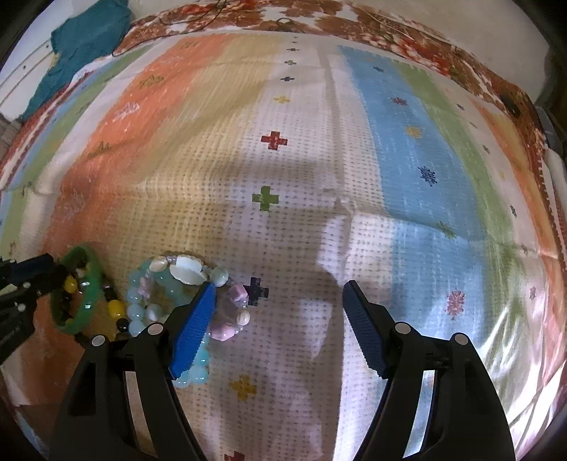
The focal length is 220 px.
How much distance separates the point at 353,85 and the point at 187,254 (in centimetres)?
25.3

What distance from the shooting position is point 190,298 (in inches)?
4.39

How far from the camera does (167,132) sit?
16.2cm

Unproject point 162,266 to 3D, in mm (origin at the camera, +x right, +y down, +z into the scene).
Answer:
(-70, 20, 112)

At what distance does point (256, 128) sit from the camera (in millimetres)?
163

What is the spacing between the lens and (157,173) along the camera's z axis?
0.14 meters

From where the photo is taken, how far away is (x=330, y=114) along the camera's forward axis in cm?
17.8

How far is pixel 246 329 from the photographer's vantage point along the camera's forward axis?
0.11 metres

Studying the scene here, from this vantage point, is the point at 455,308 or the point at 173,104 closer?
the point at 455,308

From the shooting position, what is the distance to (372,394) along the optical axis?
93 mm

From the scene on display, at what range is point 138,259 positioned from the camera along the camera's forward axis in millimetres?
120

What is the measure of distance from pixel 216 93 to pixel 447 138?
27.5cm

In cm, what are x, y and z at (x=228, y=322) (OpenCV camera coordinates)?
(-3.0, 4.9, 10.8)

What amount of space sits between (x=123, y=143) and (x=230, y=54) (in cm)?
20.8

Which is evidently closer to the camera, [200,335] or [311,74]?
[200,335]

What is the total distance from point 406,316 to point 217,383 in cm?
11.7

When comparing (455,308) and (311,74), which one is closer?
(455,308)

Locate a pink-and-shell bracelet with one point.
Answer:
[226, 329]

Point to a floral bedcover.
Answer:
[389,32]
